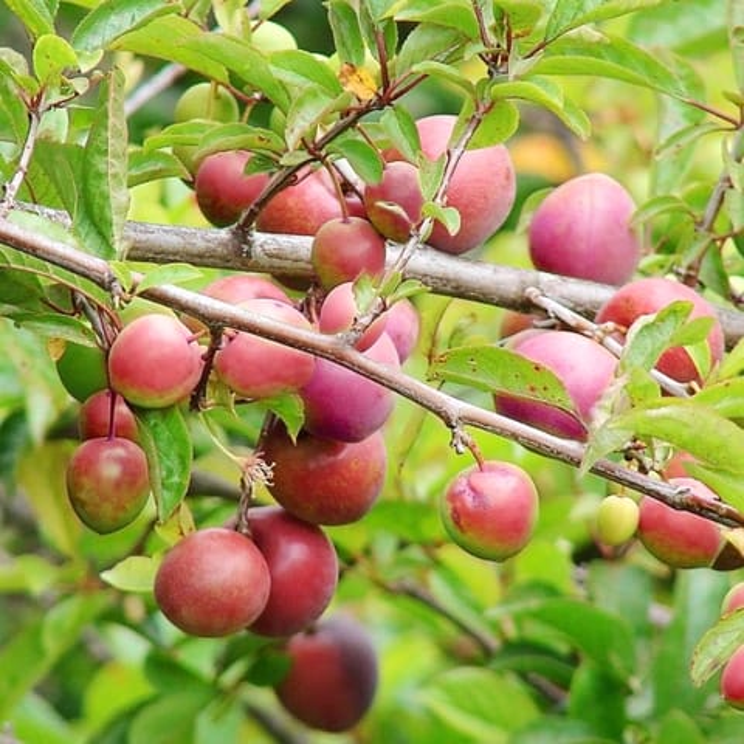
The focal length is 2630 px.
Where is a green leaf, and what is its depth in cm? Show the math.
Pixel: (104, 174)
Edges: (98, 254), (115, 70)
Size in pixels = √((115 - 98)² + (254 - 70)²) = 185 px
Real size ≈ 4.4 cm
Depth = focal length · real size / size in pixels = 2630 · 4.4 / 185 = 62.6 cm
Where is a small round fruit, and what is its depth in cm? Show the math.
Pixel: (292, 571)
Edges: (282, 509), (298, 631)
Size in pixels = √((298 - 282)² + (631 - 509)²) = 123 px
Real size ≈ 3.1 cm
Depth = focal length · real size / size in pixels = 2630 · 3.1 / 123 = 66.3 cm
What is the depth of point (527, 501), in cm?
62.1
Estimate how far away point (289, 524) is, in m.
0.665
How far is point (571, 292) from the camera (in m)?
0.709
